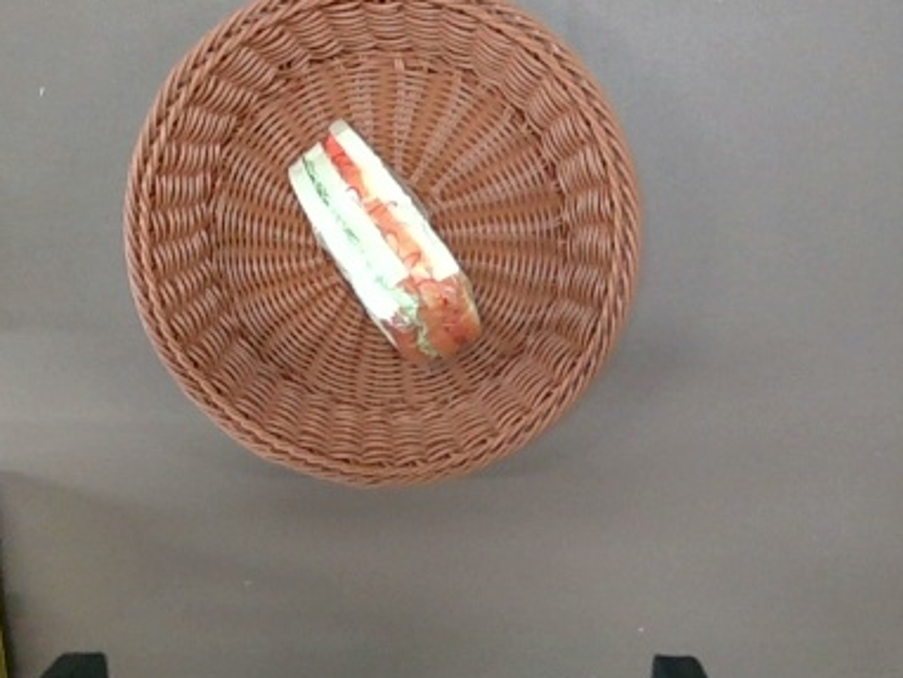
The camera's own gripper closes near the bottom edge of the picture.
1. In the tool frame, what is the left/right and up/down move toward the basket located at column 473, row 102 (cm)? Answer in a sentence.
Aligning the claw with the basket located at column 473, row 102 in the end effector's frame takes 2.5 centimetres to the right and 14.9 centimetres up.
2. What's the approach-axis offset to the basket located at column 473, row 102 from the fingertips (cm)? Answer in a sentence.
The approach depth from the fingertips to the basket is about 40.8 centimetres.
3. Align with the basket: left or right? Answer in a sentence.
With the gripper as reference, the basket sits to the right.
